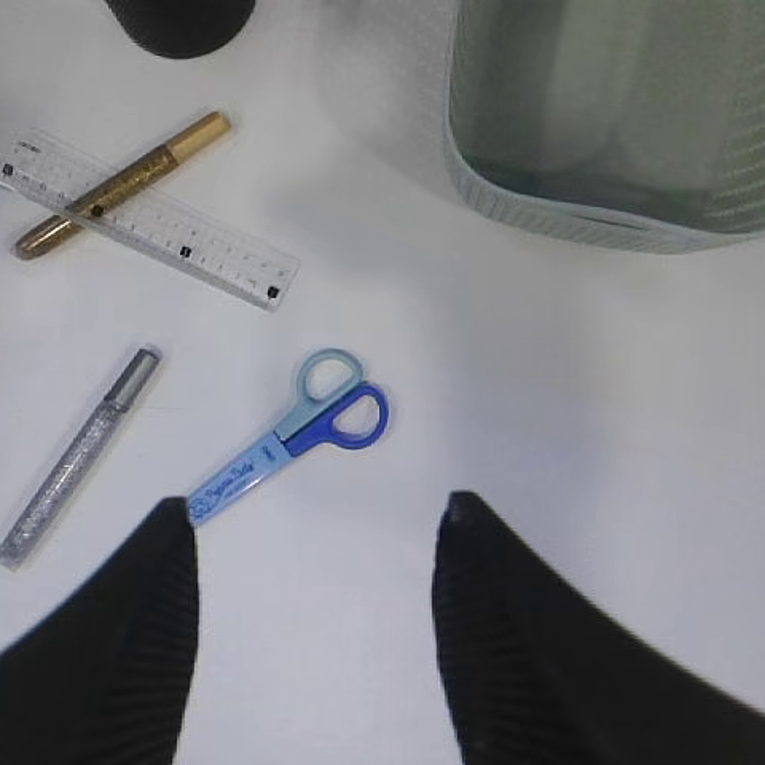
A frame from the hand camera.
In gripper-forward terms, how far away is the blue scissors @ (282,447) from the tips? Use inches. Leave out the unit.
9.4
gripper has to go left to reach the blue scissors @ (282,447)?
Yes
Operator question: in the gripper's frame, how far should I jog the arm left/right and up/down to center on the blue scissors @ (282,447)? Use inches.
left by 0.4, then down by 5.2
